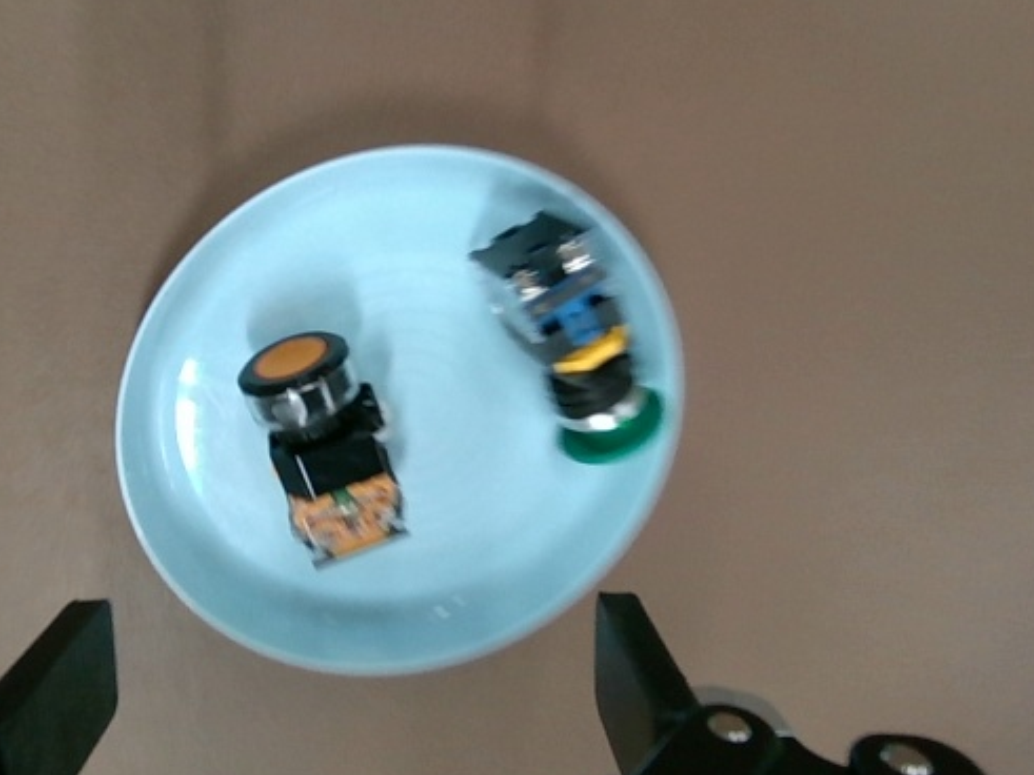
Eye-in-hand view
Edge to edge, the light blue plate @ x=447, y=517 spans 18.5 cm.
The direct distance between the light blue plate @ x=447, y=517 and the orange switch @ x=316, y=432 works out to 7.8 cm.
